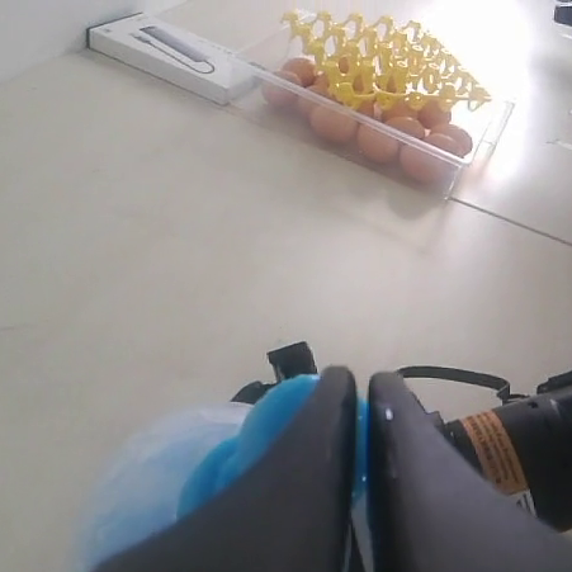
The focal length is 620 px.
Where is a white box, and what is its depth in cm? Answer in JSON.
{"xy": [170, 53], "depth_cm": 72.8}
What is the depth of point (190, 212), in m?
0.556
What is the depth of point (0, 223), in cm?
48.3
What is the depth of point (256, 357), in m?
0.455
